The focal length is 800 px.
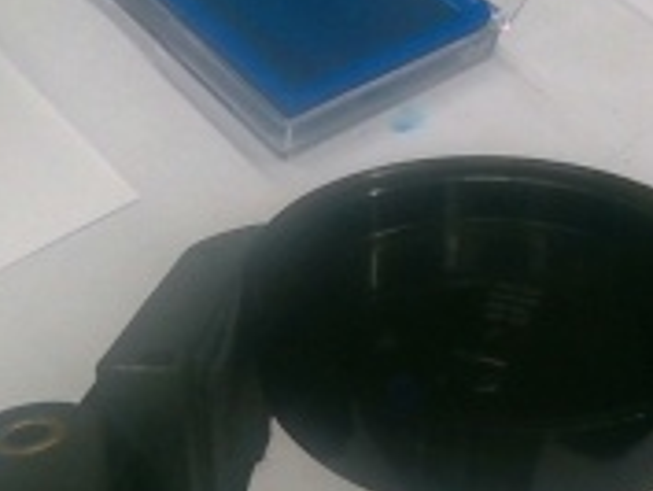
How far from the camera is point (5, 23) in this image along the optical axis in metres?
0.236

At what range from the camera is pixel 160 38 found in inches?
9.33

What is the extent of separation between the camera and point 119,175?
0.206 m

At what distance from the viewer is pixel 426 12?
0.792 ft

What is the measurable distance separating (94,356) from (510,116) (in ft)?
0.453

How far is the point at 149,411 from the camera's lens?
0.226 feet

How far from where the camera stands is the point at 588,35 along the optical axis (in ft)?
0.893

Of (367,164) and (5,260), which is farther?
(367,164)

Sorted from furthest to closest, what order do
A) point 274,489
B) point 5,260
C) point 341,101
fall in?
point 341,101 > point 5,260 > point 274,489

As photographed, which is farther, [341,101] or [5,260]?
[341,101]

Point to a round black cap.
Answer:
(496, 352)

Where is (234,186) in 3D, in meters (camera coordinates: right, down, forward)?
(-0.023, -0.015, 0.209)

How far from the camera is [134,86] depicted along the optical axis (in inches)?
8.93

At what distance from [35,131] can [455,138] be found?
0.112 meters

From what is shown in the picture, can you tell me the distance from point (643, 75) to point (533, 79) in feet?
0.139

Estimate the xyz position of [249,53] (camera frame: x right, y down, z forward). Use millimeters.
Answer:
(-20, -51, 219)

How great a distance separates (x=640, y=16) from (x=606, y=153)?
0.264 feet

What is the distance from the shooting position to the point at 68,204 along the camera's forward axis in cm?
19.9
